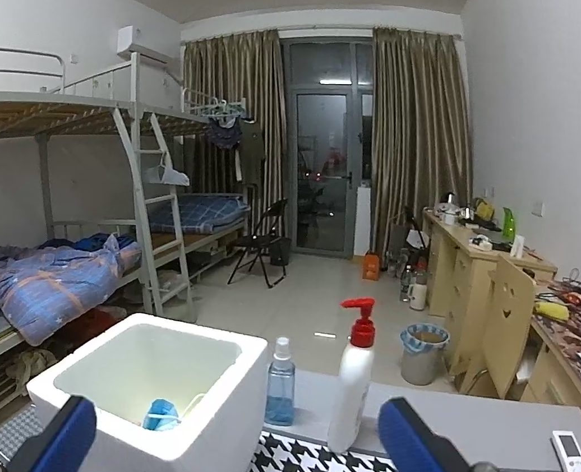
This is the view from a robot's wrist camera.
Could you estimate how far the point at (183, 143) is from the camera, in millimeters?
4121 mm.

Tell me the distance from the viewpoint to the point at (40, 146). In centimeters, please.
210.1 cm.

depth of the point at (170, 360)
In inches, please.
13.9 in.

